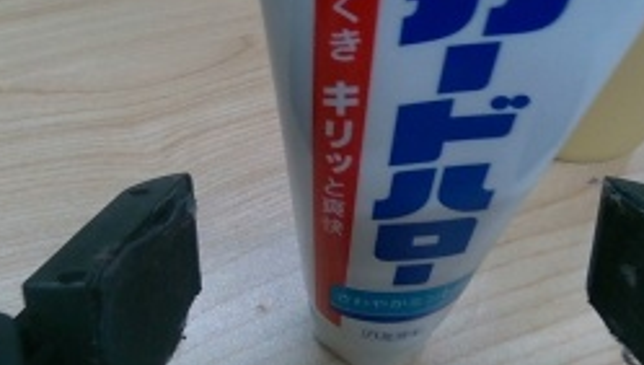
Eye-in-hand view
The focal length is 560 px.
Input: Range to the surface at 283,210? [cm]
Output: about 18.8 cm
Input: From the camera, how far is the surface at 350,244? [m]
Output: about 0.102 m
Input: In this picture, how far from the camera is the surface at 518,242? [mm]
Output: about 184 mm
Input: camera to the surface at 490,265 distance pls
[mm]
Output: about 179 mm
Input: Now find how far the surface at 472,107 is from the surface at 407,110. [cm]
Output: about 0.8 cm
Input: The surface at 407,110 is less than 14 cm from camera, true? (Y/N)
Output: Y
